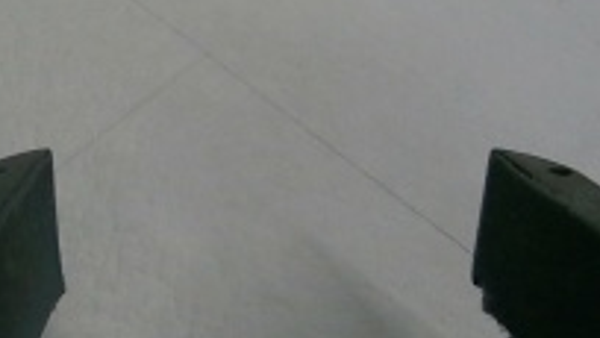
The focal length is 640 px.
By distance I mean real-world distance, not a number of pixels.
Q: How far from point (180, 189) is point (342, 260)?
A: 1.5 in.
Q: Depth of point (342, 260) from the viewer?
A: 5.4 in.
Q: From where the camera stands, is point (230, 27) or point (422, 239) closer?
A: Point (422, 239).
